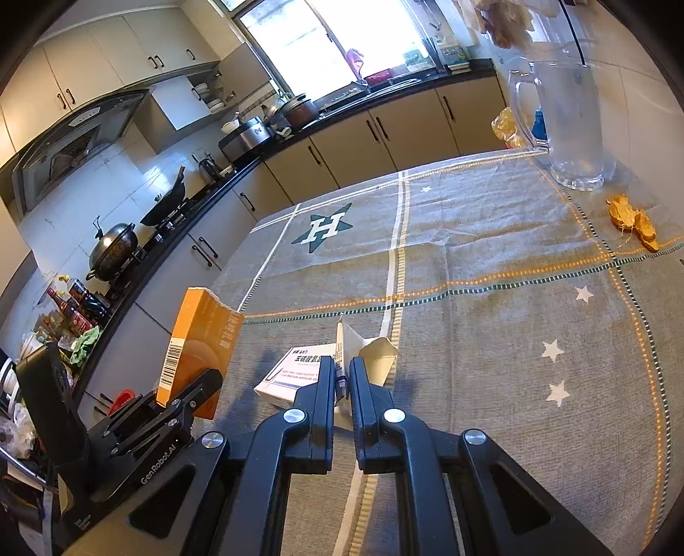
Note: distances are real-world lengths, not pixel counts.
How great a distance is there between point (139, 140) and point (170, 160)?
0.993 ft

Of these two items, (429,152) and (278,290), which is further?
(429,152)

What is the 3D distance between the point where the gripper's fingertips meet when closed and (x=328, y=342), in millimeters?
97

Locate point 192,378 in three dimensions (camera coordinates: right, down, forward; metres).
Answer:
(-0.114, 0.065, 0.175)

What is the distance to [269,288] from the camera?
33.7 cm

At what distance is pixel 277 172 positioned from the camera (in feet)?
4.900

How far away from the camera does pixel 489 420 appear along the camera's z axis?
0.399ft

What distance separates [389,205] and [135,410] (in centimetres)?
37.2

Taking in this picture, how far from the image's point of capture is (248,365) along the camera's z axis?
25.3cm

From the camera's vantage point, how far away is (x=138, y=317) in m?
0.756

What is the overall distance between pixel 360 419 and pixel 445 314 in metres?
0.134

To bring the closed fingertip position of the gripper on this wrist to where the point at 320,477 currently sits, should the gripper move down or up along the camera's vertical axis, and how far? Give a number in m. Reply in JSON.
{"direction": "down", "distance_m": 0.085}

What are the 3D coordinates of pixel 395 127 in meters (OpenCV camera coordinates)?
(0.298, -0.858, 1.122)

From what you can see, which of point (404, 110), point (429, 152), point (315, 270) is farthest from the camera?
point (429, 152)

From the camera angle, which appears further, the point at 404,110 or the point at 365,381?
the point at 404,110

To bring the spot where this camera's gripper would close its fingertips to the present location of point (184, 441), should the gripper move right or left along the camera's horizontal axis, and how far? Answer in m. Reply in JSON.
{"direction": "left", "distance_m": 0.089}

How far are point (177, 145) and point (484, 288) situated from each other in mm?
2094

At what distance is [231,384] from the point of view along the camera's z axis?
246mm

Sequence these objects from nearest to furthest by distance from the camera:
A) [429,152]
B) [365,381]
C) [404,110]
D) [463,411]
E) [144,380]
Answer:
[365,381] → [463,411] → [144,380] → [404,110] → [429,152]

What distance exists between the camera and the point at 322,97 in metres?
1.529

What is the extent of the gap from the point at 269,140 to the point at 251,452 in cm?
180.7

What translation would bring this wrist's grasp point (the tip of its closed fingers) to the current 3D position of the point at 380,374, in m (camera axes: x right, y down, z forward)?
(0.026, 0.014, 0.029)

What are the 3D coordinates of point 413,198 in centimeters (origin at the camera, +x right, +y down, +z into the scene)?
(10.1, -13.0, 32.4)

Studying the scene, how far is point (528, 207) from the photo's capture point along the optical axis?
211mm

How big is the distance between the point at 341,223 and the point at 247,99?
2010 mm

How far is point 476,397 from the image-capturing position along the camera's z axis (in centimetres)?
13.5

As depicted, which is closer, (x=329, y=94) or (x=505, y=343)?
(x=505, y=343)
